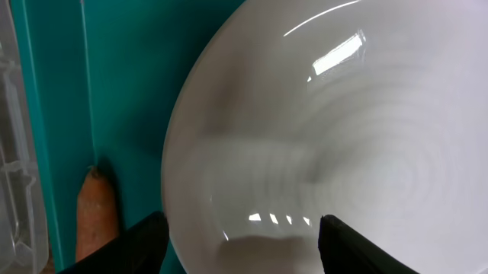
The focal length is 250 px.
Query: Were the carrot dragged directly away from the gripper, would it drift left or right in this view?
A: left
B: right
Result: A
Query: If the teal tray @ [110, 50] were pushed to the left in the image, would it end up nearer the photo's centre?
A: no
B: yes
Result: A
